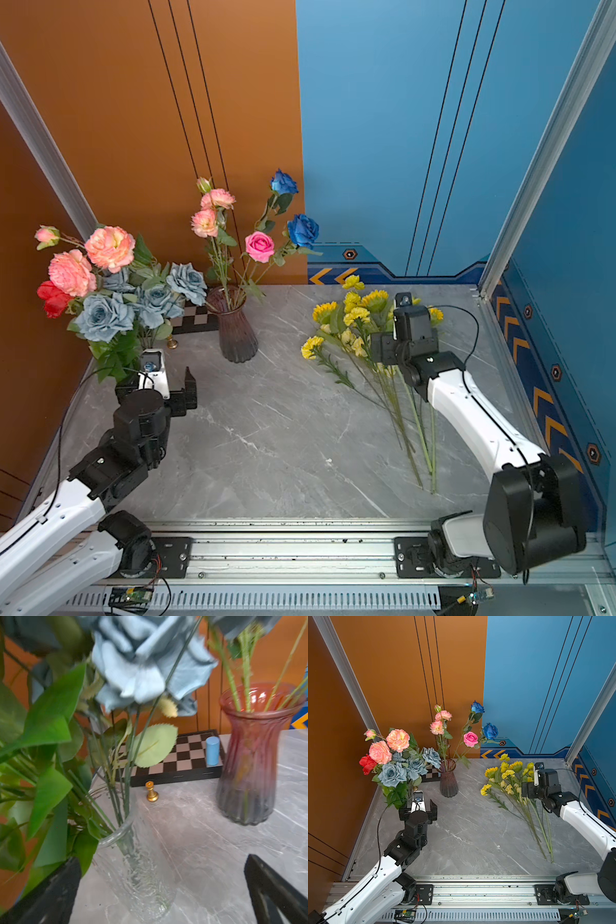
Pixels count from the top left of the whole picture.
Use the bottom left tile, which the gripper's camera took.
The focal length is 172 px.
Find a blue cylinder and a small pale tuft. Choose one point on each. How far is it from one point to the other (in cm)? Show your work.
Blue cylinder: pixel (212, 751), depth: about 38.4 cm
Small pale tuft: pixel (168, 707), depth: about 13.6 cm
Gap across the image: about 10.5 cm
Depth gap = 38.4 - 13.6 = 24.8 cm
Distance = sqrt(gap across the image^2 + depth gap^2) = sqrt(10.5^2 + 24.8^2) = 26.9 cm
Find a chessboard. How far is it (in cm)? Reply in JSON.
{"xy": [188, 759], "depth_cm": 43.7}
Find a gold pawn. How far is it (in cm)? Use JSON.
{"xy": [151, 792], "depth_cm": 40.3}
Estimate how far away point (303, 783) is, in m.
0.371
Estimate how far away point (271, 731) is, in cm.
21.3
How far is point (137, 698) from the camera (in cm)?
10.3
